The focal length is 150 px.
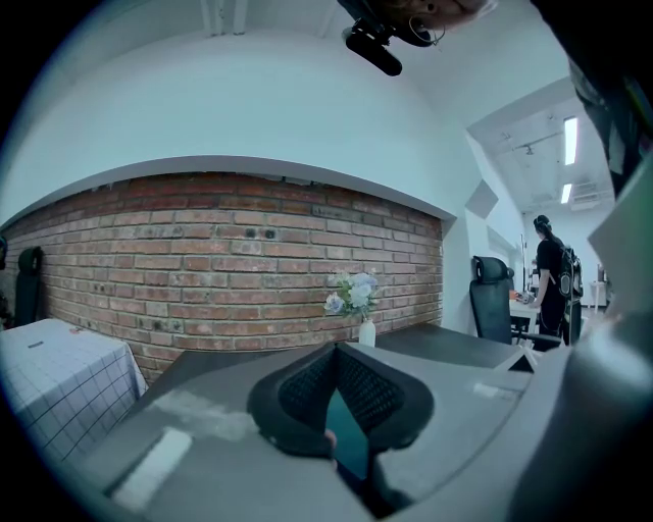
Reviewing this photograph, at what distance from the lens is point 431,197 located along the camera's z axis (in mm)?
677

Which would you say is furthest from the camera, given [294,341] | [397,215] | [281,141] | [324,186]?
[397,215]

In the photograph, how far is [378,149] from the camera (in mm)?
557

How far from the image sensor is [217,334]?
1.476ft

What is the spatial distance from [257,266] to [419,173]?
2.820 ft

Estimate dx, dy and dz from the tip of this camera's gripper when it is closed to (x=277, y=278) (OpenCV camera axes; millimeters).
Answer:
(-197, 3, 429)

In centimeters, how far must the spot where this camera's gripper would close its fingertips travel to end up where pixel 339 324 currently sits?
54.6

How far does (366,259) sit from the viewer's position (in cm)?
67.5

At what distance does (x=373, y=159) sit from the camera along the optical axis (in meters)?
0.547

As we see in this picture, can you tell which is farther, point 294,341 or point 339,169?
point 294,341

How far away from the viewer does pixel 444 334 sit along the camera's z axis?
0.601m

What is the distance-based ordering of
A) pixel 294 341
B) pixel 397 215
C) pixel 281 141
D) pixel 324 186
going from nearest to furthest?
pixel 281 141 → pixel 294 341 → pixel 324 186 → pixel 397 215

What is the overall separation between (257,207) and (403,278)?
2.445 ft

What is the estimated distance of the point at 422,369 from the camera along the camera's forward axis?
6.0cm

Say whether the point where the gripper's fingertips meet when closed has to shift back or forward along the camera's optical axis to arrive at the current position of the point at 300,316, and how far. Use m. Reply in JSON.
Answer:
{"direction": "forward", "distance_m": 0.452}

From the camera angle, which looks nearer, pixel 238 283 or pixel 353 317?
pixel 238 283

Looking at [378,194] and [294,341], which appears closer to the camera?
[294,341]

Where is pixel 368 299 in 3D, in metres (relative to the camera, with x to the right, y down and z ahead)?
(0.123, 0.112, 0.464)

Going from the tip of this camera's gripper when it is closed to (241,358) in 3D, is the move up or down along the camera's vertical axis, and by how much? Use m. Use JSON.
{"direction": "down", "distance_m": 0.270}

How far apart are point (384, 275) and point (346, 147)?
57.5 centimetres

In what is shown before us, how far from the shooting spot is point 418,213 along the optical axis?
2.688ft

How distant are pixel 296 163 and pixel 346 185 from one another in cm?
21.9

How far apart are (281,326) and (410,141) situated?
1078 mm

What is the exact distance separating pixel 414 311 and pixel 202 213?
3.556 feet

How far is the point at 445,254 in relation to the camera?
870 mm

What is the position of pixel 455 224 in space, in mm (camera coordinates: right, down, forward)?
(797, -244, 799)

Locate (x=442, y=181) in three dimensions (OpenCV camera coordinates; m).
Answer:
(0.662, -0.479, 0.722)
